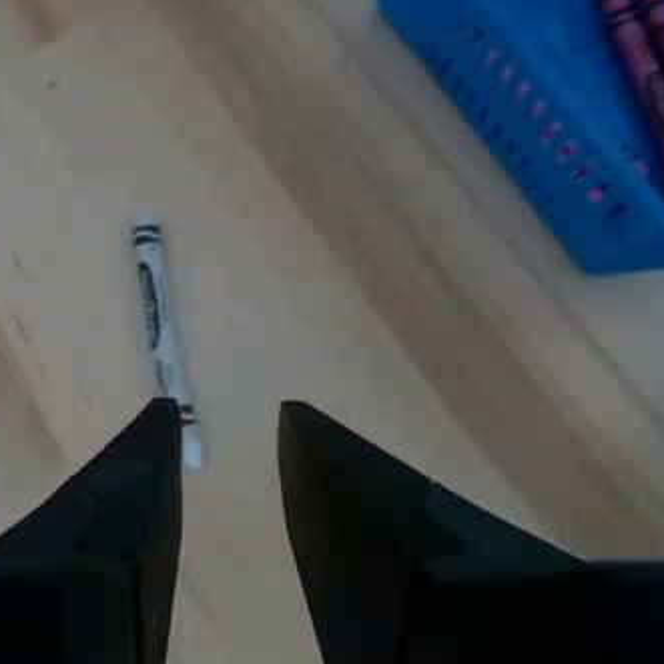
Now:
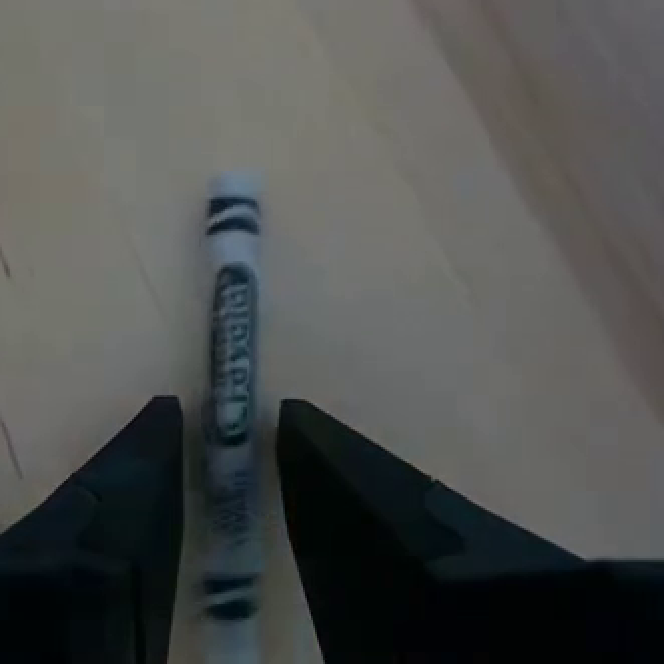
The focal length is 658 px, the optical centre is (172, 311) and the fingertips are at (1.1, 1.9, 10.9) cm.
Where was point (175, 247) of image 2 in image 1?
[116, 257]
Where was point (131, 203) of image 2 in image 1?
[90, 237]
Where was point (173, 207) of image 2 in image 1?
[112, 236]
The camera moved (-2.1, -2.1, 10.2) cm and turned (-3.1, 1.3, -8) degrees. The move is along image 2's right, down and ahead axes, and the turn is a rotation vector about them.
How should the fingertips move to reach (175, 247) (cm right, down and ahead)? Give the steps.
In image 1: (116, 257)
Lens distortion: small
Corrected for the turn = (116, 257) rotated by (3.1, -1.3, 8) degrees = (111, 213)
Parallax in x = 111 - 175 = -64 px
Pixels from centre = 111 - 172 = -61 px
Depth = (focal length · move right - pixels from centre · move ahead) / parallax = (658 · (-2.1) - (-61) · 10.2) / (-64) = (-1381.8 - (-622.2)) / (-64) = -759.6 / (-64) = 11.9 cm
Right of the camera = (x - centre x) · depth / focal length = (175 - 172) · 11.9 / 658 = 0.1 cm
Down from the camera = (y - centre y) · depth / focal length = (247 - 311) · 11.9 / 658 = -1.2 cm
From the fingertips = (right, down, depth) - fingertips = (0.1, -1.2, 11.9) - (1.1, 1.9, 10.9) = (-1.0, -3.1, 1.0) cm
If I closed now, would that point be between the fingertips? no
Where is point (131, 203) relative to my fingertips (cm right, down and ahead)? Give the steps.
In image 1: (90, 237)
Lens distortion: small
Corrected for the turn = (90, 237) rotated by (3.1, -1.3, 8) degrees = (88, 189)
Parallax in x = 88 - 131 = -43 px
Pixels from centre = 88 - 172 = -84 px
Depth = (focal length · move right - pixels from centre · move ahead) / parallax = (658 · (-2.1) - (-84) · 10.2) / (-43) = (-1381.8 - (-856.8)) / (-43) = -525 / (-43) = 12.2 cm
Right of the camera = (x - centre x) · depth / focal length = (131 - 172) · 12.2 / 658 = -0.8 cm
Down from the camera = (y - centre y) · depth / focal length = (203 - 311) · 12.2 / 658 = -2.0 cm
From the fingertips = (right, down, depth) - fingertips = (-0.8, -2.0, 12.2) - (1.1, 1.9, 10.9) = (-1.9, -3.9, 1.3) cm
If I closed now, would that point be between the fingertips? no
